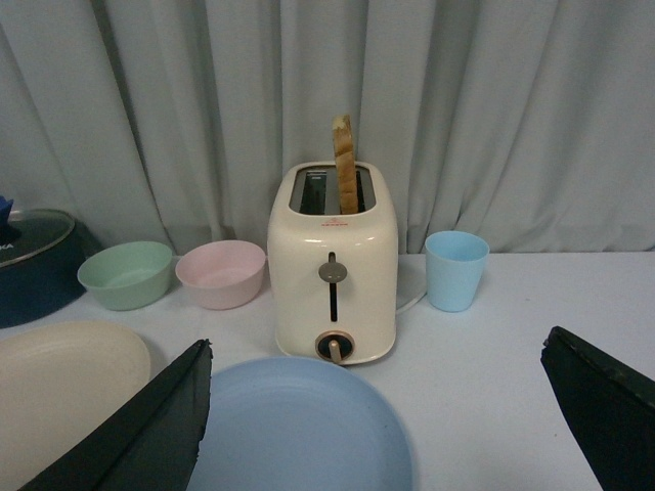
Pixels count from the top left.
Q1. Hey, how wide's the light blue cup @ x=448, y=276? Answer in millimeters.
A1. 63

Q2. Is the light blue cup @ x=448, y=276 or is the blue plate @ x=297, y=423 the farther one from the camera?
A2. light blue cup

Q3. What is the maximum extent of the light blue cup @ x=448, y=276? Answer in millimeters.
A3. 101

